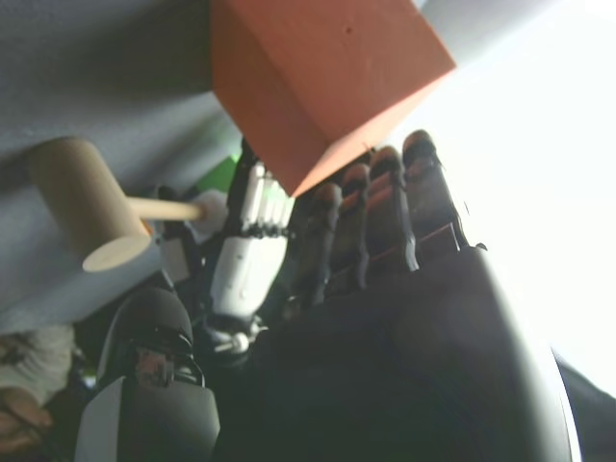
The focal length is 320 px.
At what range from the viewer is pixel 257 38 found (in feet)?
0.50

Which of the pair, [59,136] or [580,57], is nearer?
[59,136]

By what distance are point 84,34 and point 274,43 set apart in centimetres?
8.3

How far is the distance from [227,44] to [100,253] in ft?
0.45

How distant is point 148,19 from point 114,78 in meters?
0.04

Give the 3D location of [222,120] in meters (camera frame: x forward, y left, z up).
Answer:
(0.293, 0.099, 0.116)

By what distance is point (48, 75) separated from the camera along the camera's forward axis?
5.54 inches

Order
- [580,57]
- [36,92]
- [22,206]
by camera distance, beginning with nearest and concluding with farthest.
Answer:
[36,92] < [22,206] < [580,57]

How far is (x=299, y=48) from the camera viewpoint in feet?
0.52

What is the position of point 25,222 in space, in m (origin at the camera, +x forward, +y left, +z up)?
(0.233, 0.228, 0.017)

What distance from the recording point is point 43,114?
158 mm

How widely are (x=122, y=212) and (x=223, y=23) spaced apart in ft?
0.39

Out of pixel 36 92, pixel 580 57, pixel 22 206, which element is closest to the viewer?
pixel 36 92

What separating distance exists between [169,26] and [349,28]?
94 millimetres

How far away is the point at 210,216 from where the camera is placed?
1.003 ft

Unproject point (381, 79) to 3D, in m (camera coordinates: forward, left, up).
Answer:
(0.169, -0.028, 0.089)

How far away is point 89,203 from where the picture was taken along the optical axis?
176mm

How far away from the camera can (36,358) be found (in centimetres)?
90.6

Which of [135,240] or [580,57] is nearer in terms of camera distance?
[135,240]

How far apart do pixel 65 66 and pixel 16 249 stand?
0.20 metres

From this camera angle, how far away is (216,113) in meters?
0.28

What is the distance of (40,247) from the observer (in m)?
0.28

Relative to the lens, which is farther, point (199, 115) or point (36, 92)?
point (199, 115)
